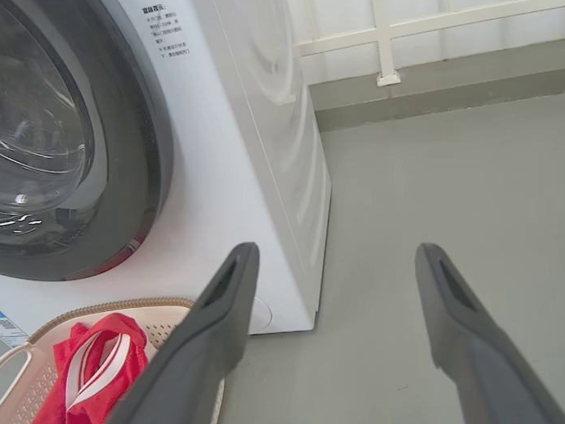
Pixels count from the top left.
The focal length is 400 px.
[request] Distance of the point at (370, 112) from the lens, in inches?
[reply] 43.9
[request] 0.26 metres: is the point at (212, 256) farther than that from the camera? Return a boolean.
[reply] True
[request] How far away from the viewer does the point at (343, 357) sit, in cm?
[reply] 57.3
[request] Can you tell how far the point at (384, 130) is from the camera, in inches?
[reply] 41.6
